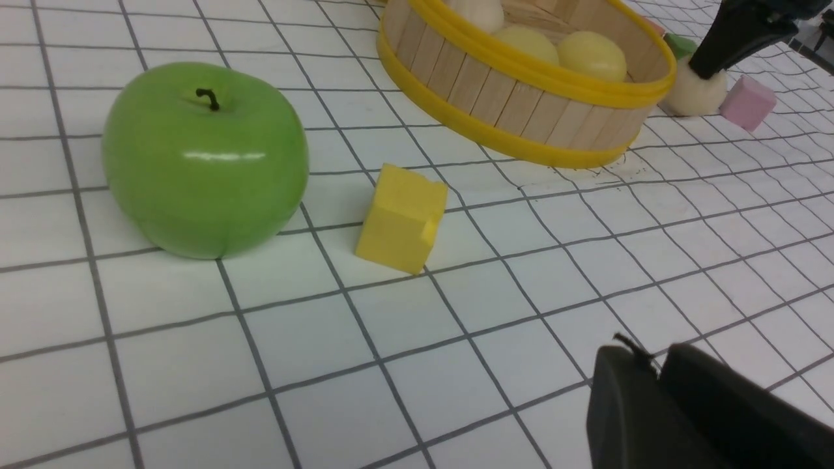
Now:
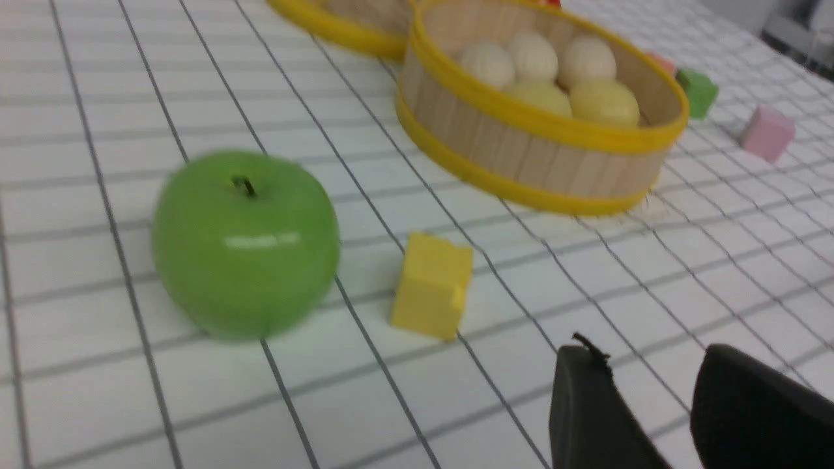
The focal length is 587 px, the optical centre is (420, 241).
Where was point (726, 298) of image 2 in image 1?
[693, 253]
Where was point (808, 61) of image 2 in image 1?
[791, 40]
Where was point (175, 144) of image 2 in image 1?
[138, 62]
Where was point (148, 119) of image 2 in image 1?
[110, 33]
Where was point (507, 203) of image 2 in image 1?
[485, 149]
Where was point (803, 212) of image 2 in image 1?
[775, 180]
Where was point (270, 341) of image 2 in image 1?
[226, 261]
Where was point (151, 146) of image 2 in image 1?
[112, 58]
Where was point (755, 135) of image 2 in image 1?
[736, 103]
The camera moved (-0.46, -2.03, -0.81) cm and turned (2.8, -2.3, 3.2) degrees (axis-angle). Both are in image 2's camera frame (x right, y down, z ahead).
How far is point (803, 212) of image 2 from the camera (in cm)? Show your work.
Same point in image 1: (775, 180)
Lens distortion: small
With the camera's turn undone = (775, 180) rotated by (-2.8, 2.3, -3.2) degrees = (803, 187)
Disparity in y = 187 − 212 = -25 px
Pixels from centre = 187 − 241 = -54 px
Depth = (focal length × move down − pixels from centre × move ahead) ÷ disparity = (587 × (-2.03) − (-54) × (-0.81)) ÷ (-25) = (-1191.61 − 43.74) ÷ (-25) = -1235.35 ÷ (-25) = 49.4 cm
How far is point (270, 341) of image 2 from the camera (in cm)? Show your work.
Same point in image 1: (226, 261)
Lens distortion: small
With the camera's turn undone = (226, 261) rotated by (-2.8, 2.3, -3.2) degrees = (253, 299)
Disparity in y = 299 − 341 = -42 px
Pixels from centre = 299 − 241 = 58 px
Depth = (focal length × move down − pixels from centre × move ahead) ÷ disparity = (587 × (-2.03) − 58 × (-0.81)) ÷ (-42) = (-1191.61 − (-46.98)) ÷ (-42) = -1144.63 ÷ (-42) = 27.3 cm
